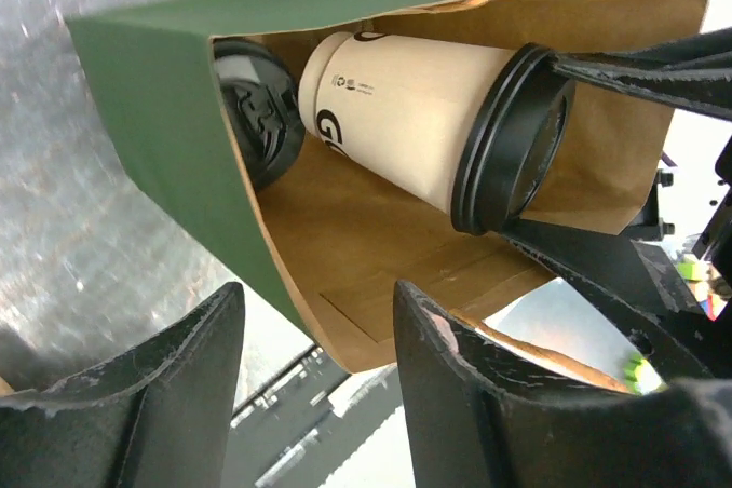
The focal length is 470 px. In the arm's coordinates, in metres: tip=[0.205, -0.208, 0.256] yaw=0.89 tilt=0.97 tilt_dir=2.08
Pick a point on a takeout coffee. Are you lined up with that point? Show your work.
Takeout coffee: pixel (441, 112)
Going straight down, the gripper lands at: (168, 251)
Error right in the image: about 0.068 m
Error up in the image: about 0.067 m
Image right, in the arm's axes = (cos(yaw), sin(yaw)) = (cos(0.89), sin(0.89)) = (0.629, 0.777)
Image up, in the arm's axes = (-sin(yaw), cos(yaw)) = (-0.777, 0.629)
Move = error right * image right + error up * image up = 0.068 * (0.629, 0.777) + 0.067 * (-0.777, 0.629) = (-0.009, 0.095) m
Target = tip + move = (0.205, -0.208) + (-0.009, 0.095) = (0.196, -0.113) m
Distance to move = sqrt((-0.009)^2 + 0.095^2) = 0.095 m
Lined up (within 0.02 m)? 0.095 >= 0.02, so no
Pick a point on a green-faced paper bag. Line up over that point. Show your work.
Green-faced paper bag: pixel (333, 234)
Going straight down, the gripper lands at: (168, 251)
Error right in the image: about 0.067 m
Error up in the image: about 0.014 m
Image right, in the arm's axes = (cos(yaw), sin(yaw)) = (cos(0.89), sin(0.89)) = (0.629, 0.777)
Image up, in the arm's axes = (-sin(yaw), cos(yaw)) = (-0.777, 0.629)
Move = error right * image right + error up * image up = 0.067 * (0.629, 0.777) + 0.014 * (-0.777, 0.629) = (0.031, 0.061) m
Target = tip + move = (0.205, -0.208) + (0.031, 0.061) = (0.236, -0.147) m
Distance to move = sqrt(0.031^2 + 0.061^2) = 0.068 m
Lined up before the move (within 0.02 m)? 0.068 >= 0.02, so no
